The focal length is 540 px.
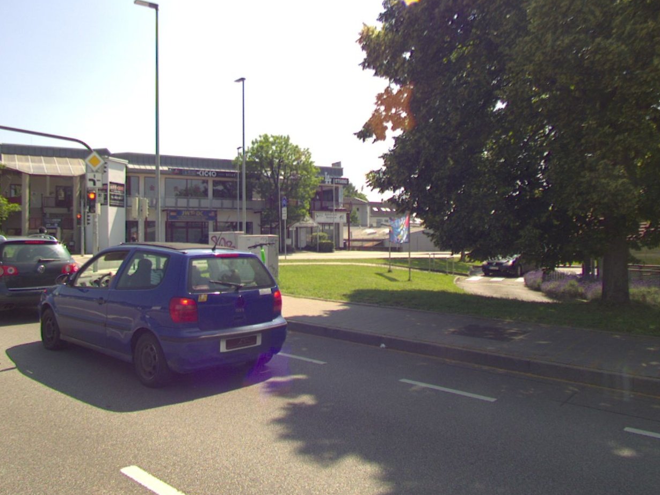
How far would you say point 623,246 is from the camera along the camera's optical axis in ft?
35.7

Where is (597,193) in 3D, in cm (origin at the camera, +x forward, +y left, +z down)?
(821, -382, -77)

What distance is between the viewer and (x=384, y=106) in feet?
34.8

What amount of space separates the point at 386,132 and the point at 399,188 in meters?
1.14

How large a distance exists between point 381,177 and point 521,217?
280cm

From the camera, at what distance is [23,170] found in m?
41.1

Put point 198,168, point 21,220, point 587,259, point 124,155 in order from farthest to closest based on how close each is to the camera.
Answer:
point 198,168
point 124,155
point 21,220
point 587,259

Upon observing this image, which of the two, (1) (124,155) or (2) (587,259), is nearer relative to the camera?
(2) (587,259)

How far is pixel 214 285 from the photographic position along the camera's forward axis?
5567 millimetres

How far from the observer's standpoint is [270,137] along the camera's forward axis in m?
50.9

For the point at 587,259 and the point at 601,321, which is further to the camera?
the point at 587,259

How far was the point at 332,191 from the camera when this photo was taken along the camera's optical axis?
52476 mm

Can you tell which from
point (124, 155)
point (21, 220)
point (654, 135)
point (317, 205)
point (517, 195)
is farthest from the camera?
point (317, 205)

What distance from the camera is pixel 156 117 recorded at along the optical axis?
17.5 metres

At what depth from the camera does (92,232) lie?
42.2 metres

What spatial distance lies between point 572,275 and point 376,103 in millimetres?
14931

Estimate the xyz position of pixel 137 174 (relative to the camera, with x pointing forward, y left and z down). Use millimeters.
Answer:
(45394, 16948, -6206)

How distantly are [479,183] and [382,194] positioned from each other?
6.30ft

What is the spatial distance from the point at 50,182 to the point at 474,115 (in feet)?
158

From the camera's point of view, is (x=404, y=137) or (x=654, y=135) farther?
(x=404, y=137)

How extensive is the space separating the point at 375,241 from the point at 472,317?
5447cm

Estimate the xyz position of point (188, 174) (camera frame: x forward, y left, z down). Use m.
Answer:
(48.57, 13.25, -6.66)

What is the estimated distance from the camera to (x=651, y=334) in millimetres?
7927
